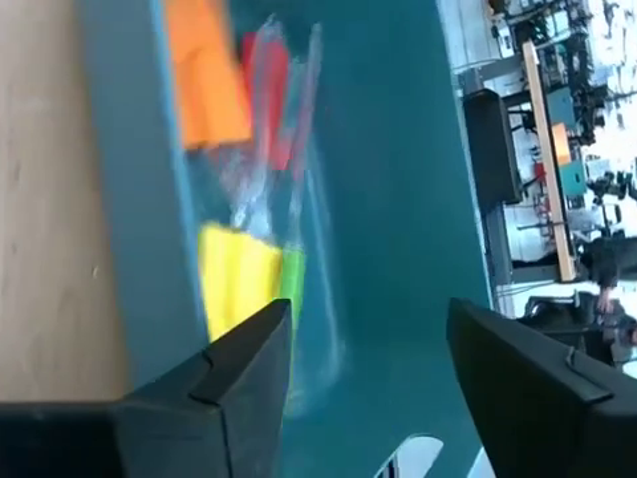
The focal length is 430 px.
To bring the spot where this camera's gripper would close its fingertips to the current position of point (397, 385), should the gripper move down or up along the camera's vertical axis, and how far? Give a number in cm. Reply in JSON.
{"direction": "down", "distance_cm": 5.1}

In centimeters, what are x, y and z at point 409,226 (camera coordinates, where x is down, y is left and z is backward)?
(-0.6, -4.4, -20.8)

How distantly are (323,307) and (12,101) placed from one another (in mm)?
152

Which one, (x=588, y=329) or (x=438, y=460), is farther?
(x=588, y=329)

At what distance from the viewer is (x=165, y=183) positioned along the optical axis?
0.101 meters

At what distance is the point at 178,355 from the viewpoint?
103mm

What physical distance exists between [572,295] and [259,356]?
8.891ft

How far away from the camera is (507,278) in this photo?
7.016ft

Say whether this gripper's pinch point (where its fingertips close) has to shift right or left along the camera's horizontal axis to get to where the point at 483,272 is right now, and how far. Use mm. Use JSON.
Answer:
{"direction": "right", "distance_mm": 61}

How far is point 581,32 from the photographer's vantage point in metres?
3.151

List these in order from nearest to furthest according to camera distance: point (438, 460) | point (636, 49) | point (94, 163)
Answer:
point (94, 163) → point (438, 460) → point (636, 49)

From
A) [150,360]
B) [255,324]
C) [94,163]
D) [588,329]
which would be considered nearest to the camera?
[255,324]

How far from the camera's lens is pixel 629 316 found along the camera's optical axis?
219.4 centimetres

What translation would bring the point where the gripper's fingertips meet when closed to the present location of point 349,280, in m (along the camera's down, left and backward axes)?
(0.002, -0.003, -0.113)

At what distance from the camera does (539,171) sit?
2211 millimetres

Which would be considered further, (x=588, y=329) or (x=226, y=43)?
(x=588, y=329)

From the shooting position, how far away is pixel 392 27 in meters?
0.196

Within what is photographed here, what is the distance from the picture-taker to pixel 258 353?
0.074 meters

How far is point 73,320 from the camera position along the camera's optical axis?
0.124m

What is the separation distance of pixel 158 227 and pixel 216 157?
2.76 inches

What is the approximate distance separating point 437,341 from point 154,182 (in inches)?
5.93

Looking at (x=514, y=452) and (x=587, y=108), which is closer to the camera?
(x=514, y=452)

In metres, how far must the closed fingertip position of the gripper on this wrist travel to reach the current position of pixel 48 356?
0.088

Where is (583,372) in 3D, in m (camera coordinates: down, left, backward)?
(0.021, -0.042, -0.066)

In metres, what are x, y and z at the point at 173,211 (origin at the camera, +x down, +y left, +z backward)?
(-0.006, 0.033, -0.100)

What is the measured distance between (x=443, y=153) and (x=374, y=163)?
3.4 centimetres

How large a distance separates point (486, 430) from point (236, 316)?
7.4 cm
